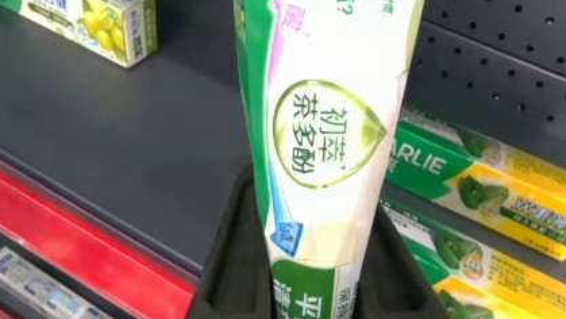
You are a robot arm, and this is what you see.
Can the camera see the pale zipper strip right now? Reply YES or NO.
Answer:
NO
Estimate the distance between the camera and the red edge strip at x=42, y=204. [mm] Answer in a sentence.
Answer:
The camera is 268 millimeters from the red edge strip at x=42, y=204.
